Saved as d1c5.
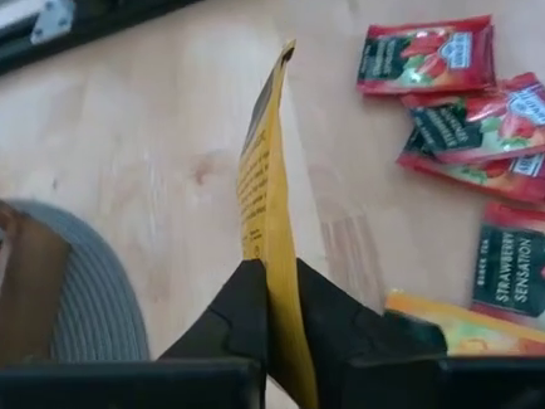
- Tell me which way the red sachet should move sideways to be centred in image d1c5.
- left
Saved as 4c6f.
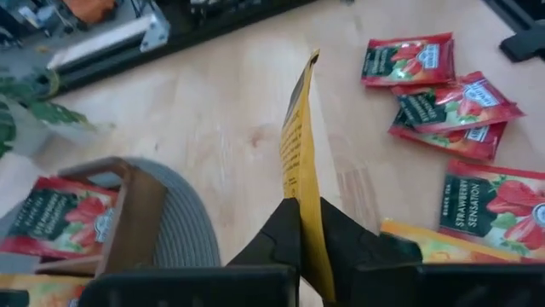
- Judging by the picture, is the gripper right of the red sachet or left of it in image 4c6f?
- left
